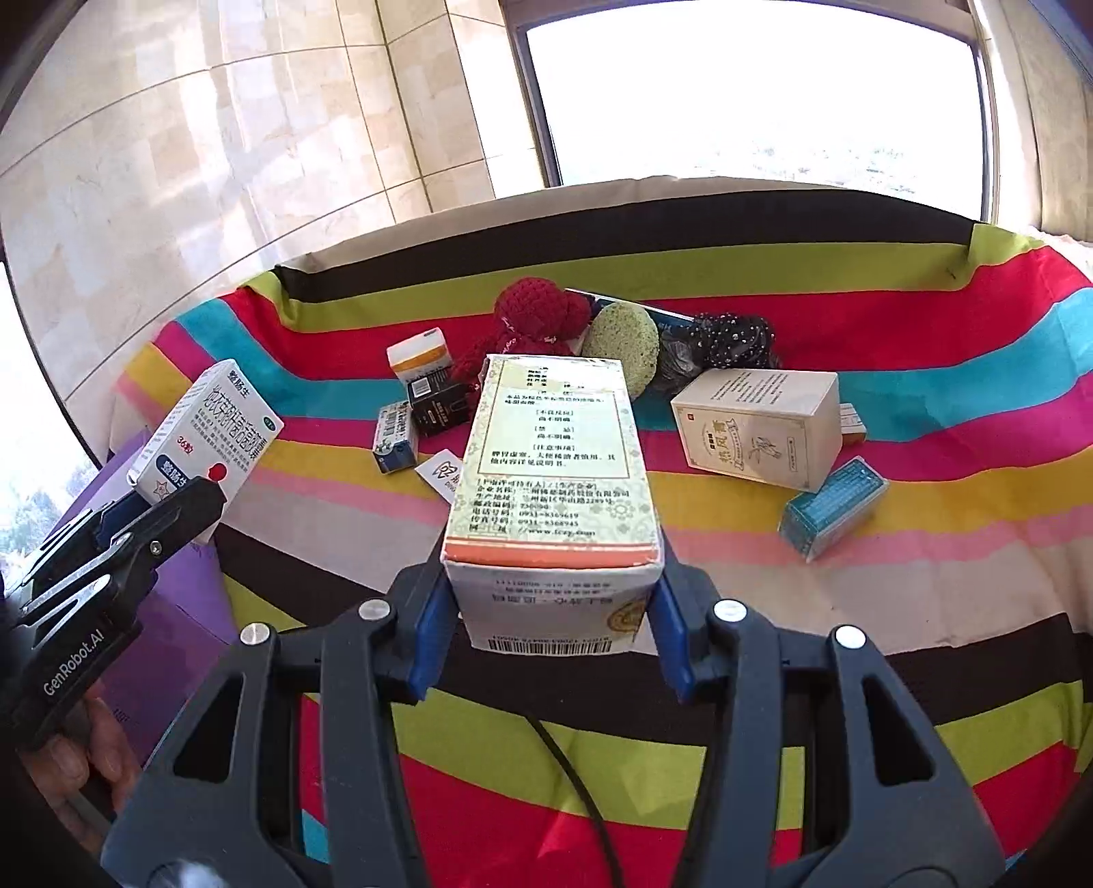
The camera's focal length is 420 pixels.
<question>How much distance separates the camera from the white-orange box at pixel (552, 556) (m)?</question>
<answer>0.094 meters</answer>
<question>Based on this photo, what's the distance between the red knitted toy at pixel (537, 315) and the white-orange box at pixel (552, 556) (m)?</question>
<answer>0.241 meters</answer>
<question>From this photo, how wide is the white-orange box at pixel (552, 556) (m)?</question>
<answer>0.051 meters</answer>
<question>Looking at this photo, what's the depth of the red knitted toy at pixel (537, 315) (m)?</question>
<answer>0.303 meters</answer>
